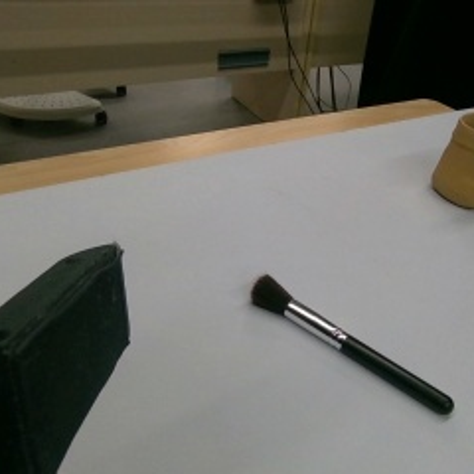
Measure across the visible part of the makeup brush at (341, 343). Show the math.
Physical size ≈ 14.3 cm
Opposite edges: (256, 286), (446, 414)
Size in pixels = √((446 - 256)² + (414 - 286)²) = 229 px
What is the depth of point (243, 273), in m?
0.336
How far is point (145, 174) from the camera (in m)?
0.439
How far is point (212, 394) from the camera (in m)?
0.253
